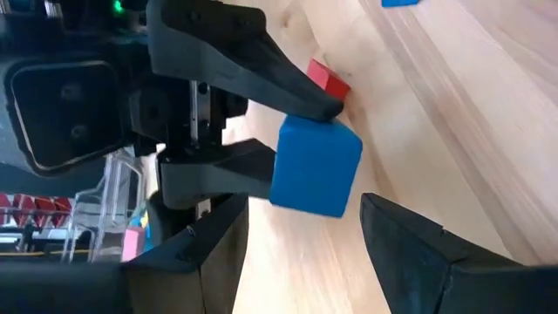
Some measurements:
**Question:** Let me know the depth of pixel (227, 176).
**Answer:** ~0.131 metres

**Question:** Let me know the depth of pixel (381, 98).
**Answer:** ~0.194 metres

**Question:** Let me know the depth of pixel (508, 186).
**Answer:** ~0.132 metres

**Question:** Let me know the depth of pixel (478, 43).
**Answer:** ~0.154 metres

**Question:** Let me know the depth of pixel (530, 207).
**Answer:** ~0.124 metres

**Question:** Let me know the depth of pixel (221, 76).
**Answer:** ~0.112 metres

